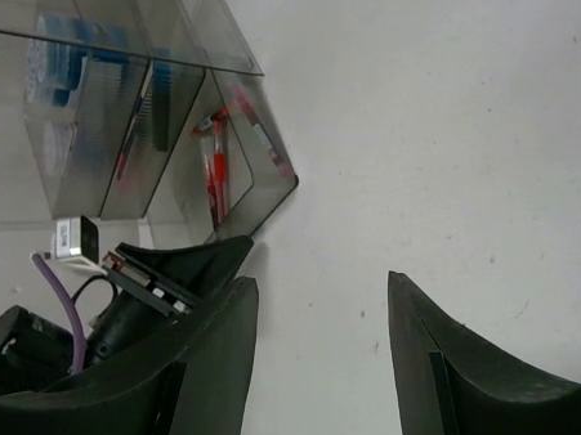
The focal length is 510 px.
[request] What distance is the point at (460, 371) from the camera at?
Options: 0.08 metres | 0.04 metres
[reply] 0.08 metres
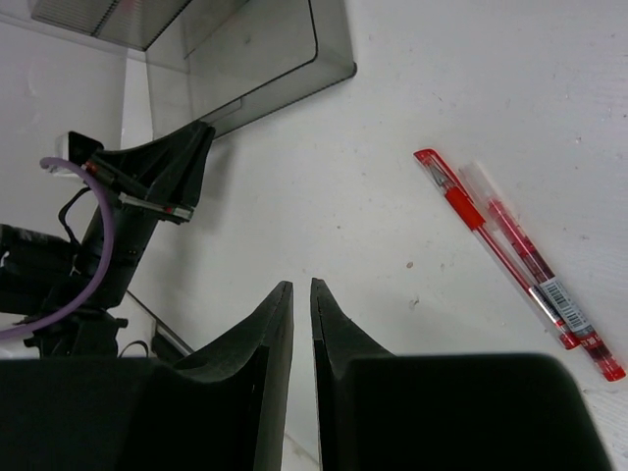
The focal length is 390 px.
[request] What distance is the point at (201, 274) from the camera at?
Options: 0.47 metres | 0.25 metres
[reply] 0.47 metres
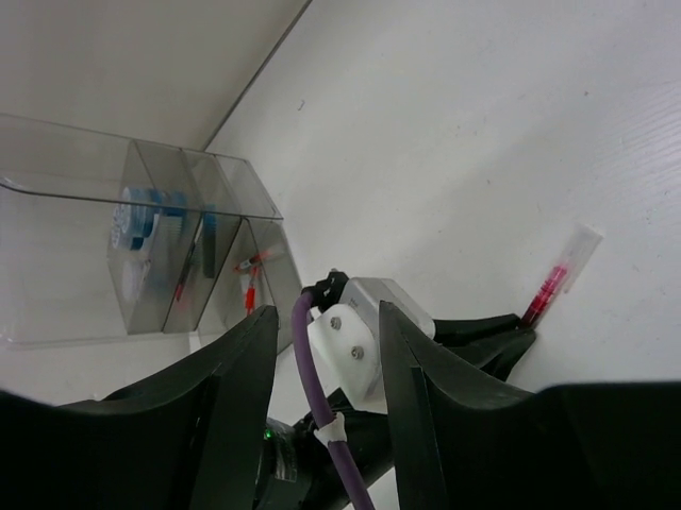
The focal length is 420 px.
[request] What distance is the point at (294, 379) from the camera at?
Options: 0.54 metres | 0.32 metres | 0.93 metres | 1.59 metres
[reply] 0.54 metres
